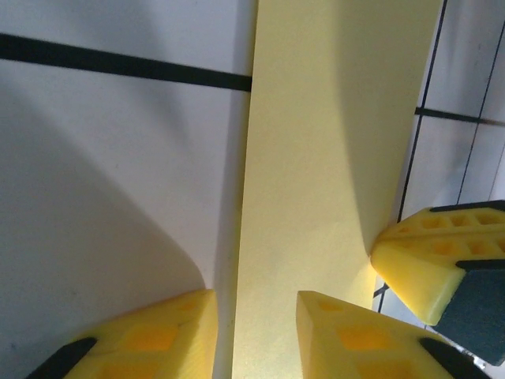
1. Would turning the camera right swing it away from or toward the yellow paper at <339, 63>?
Toward.
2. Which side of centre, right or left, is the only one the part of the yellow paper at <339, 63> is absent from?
Left.
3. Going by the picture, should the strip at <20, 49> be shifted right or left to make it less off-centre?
Right.
